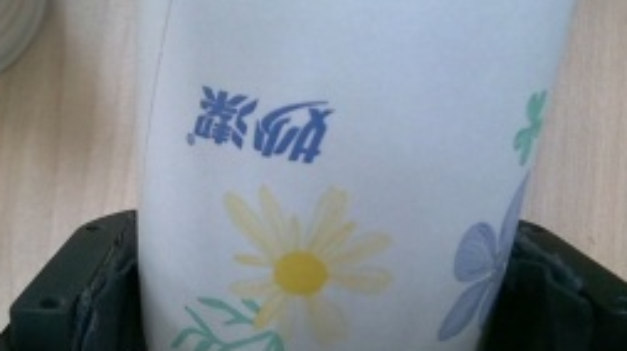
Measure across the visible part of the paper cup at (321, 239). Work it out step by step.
Physical span: about 5.4 cm
Edge pixels: (142, 239), (512, 241)
Apparent span = sqrt((512 - 142)^2 + (241 - 239)^2) = 370 px
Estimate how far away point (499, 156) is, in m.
0.067
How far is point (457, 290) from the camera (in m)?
0.073
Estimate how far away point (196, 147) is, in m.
0.068
